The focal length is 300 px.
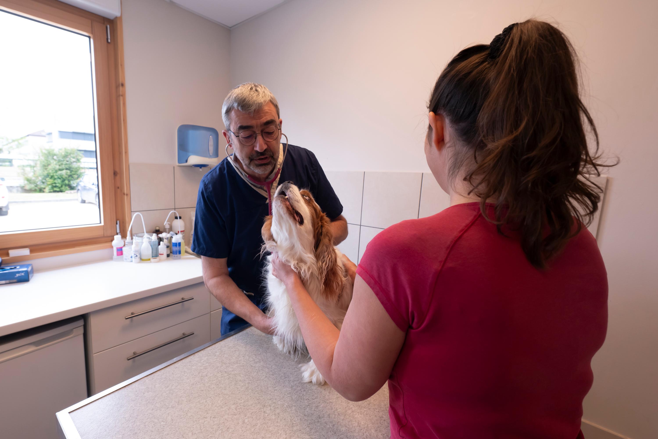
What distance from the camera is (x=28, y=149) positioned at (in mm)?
1956

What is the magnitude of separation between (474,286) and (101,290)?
200cm

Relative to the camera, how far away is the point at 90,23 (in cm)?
212

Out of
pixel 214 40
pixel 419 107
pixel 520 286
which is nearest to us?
pixel 520 286

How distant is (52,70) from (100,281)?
1488mm

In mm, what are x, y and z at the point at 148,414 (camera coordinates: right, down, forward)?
(-485, 524, 808)

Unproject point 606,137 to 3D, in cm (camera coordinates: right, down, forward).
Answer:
(125, -37, 136)

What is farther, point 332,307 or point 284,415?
point 332,307

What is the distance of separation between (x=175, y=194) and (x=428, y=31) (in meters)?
2.31

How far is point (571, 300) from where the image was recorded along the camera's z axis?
0.48 meters

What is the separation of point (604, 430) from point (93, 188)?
11.3 feet

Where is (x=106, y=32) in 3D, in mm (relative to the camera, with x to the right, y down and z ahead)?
(-1619, -1356, 2184)

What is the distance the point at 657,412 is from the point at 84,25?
154 inches

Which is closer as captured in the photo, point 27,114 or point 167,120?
point 27,114

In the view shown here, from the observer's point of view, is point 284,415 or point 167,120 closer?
point 284,415

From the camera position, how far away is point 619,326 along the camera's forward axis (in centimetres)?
138

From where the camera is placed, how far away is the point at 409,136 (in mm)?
1897

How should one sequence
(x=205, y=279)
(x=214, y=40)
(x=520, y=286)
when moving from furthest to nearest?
(x=214, y=40), (x=205, y=279), (x=520, y=286)

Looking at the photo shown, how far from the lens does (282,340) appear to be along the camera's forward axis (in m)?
1.13

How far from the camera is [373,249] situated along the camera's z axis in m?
0.49

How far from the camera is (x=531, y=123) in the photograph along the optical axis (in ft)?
1.39

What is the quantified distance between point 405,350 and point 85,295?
185cm

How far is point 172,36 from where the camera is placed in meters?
2.51
